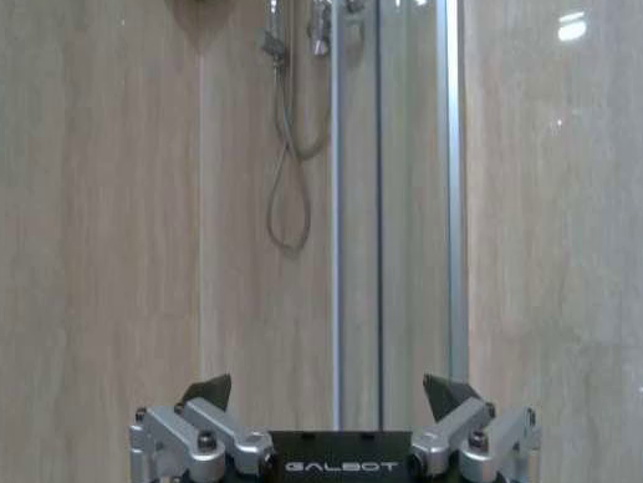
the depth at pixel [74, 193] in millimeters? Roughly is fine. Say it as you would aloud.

One thousand sixty-four millimetres

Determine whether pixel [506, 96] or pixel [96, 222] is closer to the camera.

Pixel [506, 96]

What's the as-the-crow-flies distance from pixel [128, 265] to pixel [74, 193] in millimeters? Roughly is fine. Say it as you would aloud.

Two hundred thirteen millimetres

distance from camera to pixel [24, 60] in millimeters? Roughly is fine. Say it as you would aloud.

Nine hundred seventy-four millimetres

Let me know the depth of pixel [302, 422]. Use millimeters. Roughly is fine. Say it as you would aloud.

One thousand one hundred forty-one millimetres

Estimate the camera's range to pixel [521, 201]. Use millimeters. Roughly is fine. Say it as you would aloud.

Eight hundred fifty-seven millimetres

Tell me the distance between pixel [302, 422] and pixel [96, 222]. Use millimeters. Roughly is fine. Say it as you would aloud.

Seven hundred eleven millimetres

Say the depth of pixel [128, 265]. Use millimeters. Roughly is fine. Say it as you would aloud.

One thousand one hundred eighty-eight millimetres

